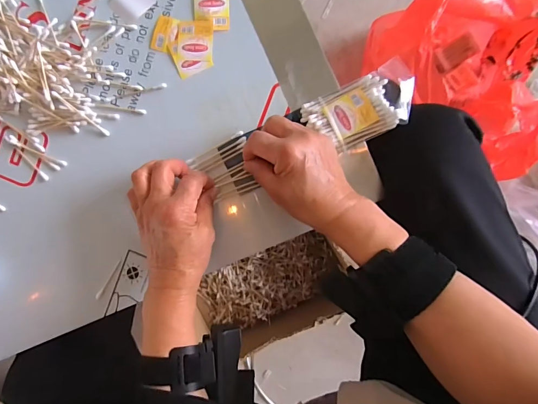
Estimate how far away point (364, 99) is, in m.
0.349
